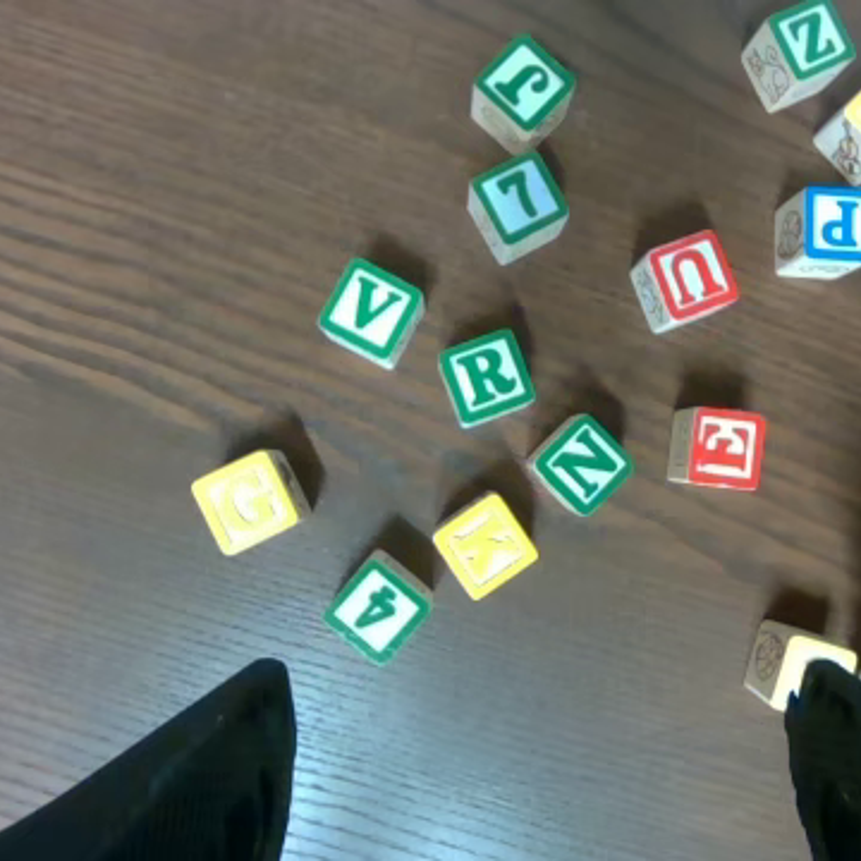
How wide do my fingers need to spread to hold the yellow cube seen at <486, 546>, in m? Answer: 0.030m
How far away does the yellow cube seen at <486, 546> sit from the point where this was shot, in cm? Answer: 29.4cm
